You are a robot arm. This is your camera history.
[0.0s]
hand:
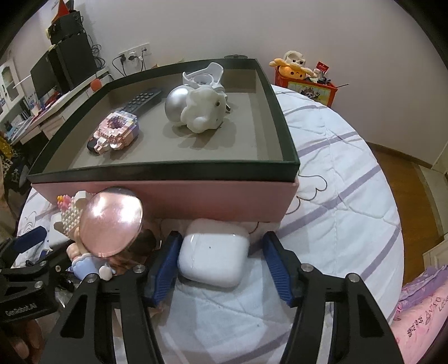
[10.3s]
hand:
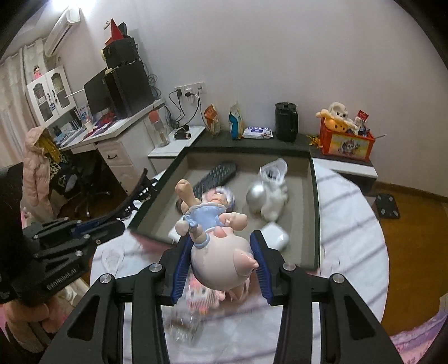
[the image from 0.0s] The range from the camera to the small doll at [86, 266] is 8 centimeters.
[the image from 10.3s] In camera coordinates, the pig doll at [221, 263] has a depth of 9 centimeters.
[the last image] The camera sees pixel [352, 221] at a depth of 23 centimeters.
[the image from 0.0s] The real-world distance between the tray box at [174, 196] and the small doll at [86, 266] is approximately 8 centimeters.
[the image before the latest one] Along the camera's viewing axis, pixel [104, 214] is 8 centimeters out.
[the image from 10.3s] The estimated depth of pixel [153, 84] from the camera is 108 centimeters.
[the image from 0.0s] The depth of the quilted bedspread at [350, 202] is 12 centimeters.
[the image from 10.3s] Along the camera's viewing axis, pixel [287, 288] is 7 centimeters out.
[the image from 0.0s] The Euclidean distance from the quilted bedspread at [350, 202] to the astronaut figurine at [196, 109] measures 17 centimeters.
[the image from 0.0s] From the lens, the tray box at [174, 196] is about 10 centimeters away.
